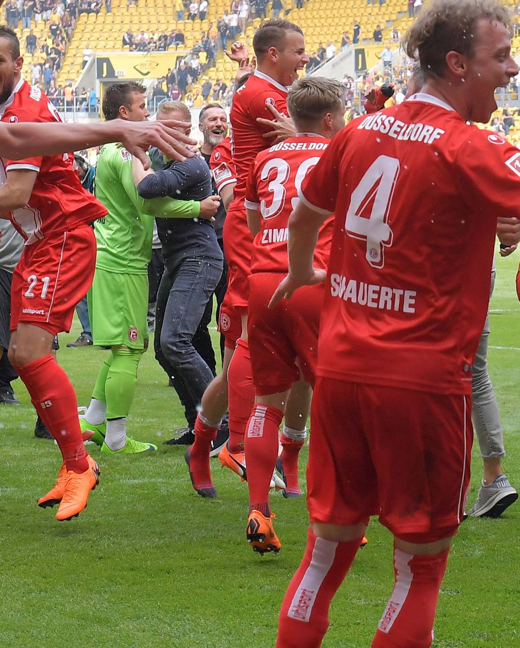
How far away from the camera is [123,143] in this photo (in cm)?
344

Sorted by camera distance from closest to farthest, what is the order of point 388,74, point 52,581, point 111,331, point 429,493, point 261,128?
point 429,493, point 52,581, point 261,128, point 111,331, point 388,74

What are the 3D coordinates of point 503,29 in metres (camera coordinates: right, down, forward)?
(0.60, -0.73, 3.26)

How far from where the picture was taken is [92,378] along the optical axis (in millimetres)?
11177

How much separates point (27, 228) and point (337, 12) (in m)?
38.2

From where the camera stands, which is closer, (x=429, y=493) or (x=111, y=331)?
(x=429, y=493)

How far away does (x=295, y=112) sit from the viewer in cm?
531

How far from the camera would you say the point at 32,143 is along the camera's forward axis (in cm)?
350

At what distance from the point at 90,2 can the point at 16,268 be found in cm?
4053

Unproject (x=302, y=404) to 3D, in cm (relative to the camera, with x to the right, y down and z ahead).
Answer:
(19, 37, 610)

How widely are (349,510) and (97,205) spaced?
10.8ft

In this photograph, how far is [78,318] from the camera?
14386 mm

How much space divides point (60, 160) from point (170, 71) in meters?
34.7

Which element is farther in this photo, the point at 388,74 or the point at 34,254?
the point at 388,74

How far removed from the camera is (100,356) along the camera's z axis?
12.5 meters

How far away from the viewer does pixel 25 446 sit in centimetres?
826

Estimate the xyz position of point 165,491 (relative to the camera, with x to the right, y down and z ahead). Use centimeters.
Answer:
(-51, 90, 707)

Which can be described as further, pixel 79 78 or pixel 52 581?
pixel 79 78

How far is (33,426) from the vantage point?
9.02 m

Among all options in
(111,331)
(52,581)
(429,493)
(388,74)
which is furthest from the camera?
(388,74)

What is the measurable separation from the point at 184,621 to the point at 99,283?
142 inches

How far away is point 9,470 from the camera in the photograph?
7558mm

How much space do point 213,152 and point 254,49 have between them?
2.73 m
